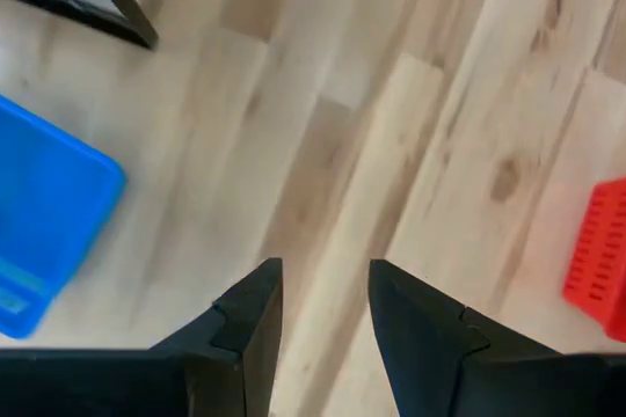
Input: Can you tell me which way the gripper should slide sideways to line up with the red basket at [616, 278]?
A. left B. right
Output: B
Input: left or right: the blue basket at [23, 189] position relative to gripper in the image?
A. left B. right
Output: A
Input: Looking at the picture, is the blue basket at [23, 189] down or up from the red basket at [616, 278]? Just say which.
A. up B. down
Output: A
